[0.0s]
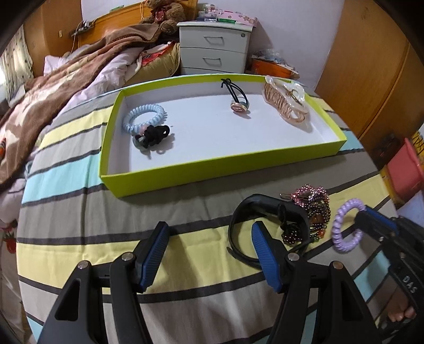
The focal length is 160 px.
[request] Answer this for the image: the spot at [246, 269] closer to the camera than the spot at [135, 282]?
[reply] No
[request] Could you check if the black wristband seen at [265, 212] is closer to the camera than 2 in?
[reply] No
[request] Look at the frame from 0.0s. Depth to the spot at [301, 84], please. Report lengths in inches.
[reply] Estimated at 11.6 in.
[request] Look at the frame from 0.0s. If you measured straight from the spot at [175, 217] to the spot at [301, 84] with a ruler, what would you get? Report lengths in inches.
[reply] About 15.8 in apart.
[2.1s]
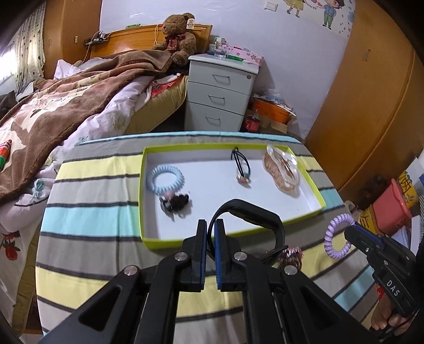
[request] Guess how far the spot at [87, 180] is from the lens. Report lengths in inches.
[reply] It's 8.5 in away.
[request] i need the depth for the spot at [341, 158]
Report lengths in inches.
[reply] The camera is 26.7 in from the spot at [341, 158].
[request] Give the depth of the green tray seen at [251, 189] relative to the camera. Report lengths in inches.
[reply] Around 10.1 in.
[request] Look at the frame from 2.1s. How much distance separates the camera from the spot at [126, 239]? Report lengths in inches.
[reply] Somewhere near 6.9 in.
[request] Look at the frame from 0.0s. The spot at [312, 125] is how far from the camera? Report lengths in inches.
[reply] Its depth is about 8.1 in.
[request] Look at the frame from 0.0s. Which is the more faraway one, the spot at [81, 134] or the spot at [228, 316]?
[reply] The spot at [81, 134].
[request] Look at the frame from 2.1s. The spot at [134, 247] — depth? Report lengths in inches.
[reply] 6.7 in, roughly.
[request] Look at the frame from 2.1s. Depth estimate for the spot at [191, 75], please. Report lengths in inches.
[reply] I'd estimate 31.8 in.
